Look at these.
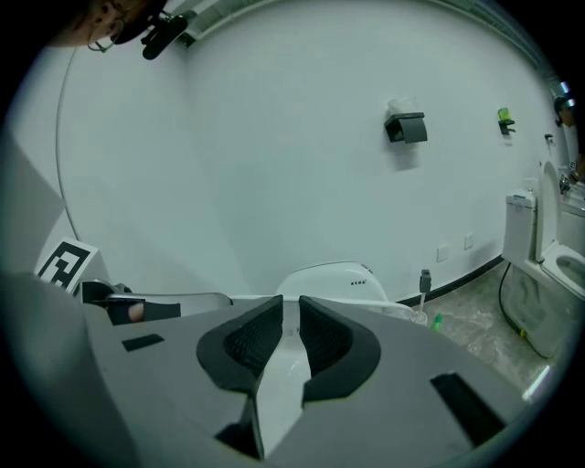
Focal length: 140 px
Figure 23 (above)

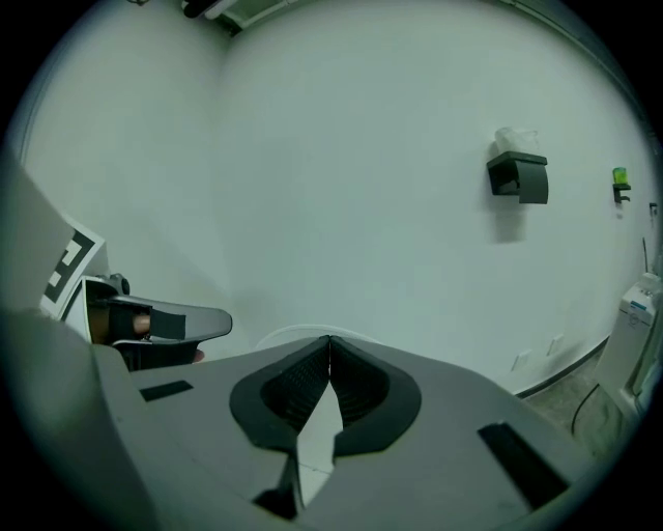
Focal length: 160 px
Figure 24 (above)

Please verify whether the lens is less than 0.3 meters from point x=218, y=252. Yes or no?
No
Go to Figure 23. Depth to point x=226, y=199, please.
0.762 meters
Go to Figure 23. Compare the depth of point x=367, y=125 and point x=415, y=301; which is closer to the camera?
Point x=367, y=125
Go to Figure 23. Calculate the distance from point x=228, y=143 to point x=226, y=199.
0.325 meters
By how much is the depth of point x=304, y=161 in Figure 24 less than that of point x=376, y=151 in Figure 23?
0.084 meters
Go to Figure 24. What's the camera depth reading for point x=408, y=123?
0.347 meters
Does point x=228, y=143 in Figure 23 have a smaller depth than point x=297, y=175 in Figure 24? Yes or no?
No
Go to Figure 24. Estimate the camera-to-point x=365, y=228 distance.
0.446 meters
